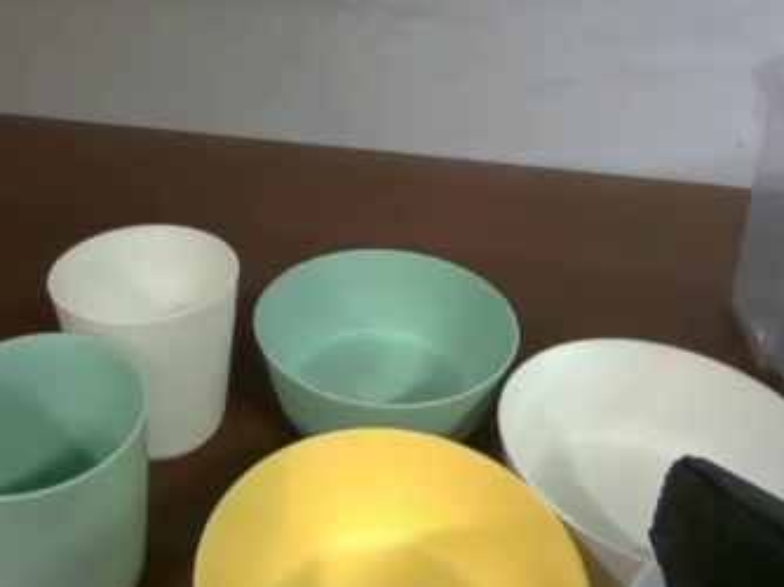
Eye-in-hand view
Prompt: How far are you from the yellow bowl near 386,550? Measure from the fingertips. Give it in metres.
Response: 0.212 m

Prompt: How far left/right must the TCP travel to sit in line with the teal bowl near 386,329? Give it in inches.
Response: 1.7 in to the right

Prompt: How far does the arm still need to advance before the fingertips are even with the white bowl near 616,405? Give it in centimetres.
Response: 20.3 cm

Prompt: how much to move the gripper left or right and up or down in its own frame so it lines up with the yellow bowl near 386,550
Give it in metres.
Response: 0.032 m to the right and 0.161 m down

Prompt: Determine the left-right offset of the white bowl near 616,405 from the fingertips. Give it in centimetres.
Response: 14.1 cm to the right

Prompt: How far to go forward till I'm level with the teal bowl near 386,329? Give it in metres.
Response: 0.275 m

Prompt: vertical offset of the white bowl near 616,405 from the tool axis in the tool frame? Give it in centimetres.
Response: 14.7 cm down

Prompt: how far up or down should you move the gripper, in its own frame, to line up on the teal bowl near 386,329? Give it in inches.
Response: 6.0 in down

